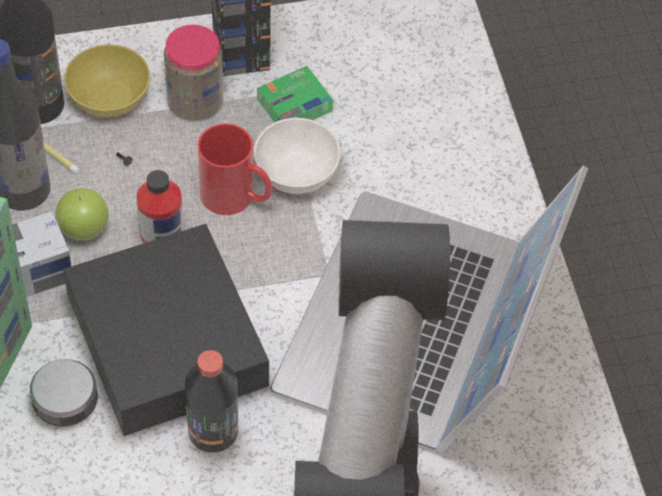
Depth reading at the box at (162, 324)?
It's roughly 7.5 feet from the lens.
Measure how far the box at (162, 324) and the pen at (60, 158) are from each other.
roughly 1.2 feet
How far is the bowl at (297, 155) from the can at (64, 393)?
About 1.7 feet apart.
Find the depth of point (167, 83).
Close to 8.3 feet.
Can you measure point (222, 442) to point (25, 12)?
They're about 2.1 feet apart.
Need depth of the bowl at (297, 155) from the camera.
Depth: 8.3 feet.
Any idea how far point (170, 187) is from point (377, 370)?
It comes to 2.3 feet.
